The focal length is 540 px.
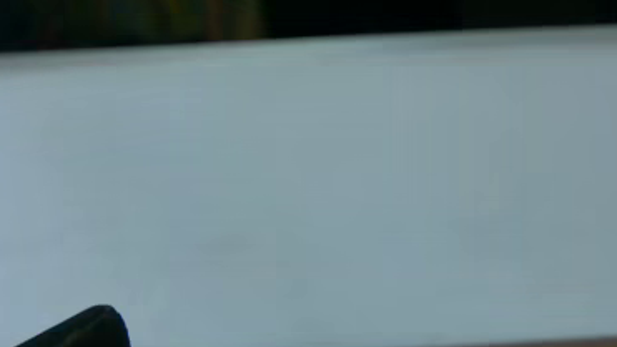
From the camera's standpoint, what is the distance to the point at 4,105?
2.174 ft

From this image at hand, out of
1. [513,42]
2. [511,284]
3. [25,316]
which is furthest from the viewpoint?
[25,316]

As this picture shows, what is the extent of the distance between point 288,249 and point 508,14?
15.03 inches

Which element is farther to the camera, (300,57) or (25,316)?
(25,316)

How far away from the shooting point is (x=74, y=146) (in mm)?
663

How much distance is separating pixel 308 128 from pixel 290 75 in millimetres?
65

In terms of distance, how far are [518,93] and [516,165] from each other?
0.085 metres

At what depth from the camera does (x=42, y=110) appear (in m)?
0.659

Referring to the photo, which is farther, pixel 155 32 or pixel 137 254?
pixel 137 254

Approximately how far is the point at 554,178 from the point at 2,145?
650 mm

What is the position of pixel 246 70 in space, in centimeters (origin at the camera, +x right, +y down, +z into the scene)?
(-6.8, -11.8, 62.7)

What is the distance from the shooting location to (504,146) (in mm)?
616

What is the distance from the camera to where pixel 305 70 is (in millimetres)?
621

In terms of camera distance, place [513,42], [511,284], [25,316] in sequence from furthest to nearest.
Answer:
[25,316], [511,284], [513,42]

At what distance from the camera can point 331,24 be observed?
61.6 cm

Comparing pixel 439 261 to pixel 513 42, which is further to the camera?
pixel 439 261

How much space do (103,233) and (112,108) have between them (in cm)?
14.9

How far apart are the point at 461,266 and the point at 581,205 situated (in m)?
0.164

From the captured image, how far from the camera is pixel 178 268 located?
26.65 inches

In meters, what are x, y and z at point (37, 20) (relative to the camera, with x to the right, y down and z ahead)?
(-0.304, -0.174, 0.644)

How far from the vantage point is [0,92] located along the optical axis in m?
0.660

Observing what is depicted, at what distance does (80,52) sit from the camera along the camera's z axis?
25.36 inches

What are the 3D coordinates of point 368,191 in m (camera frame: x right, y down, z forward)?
(0.073, 0.021, 0.639)
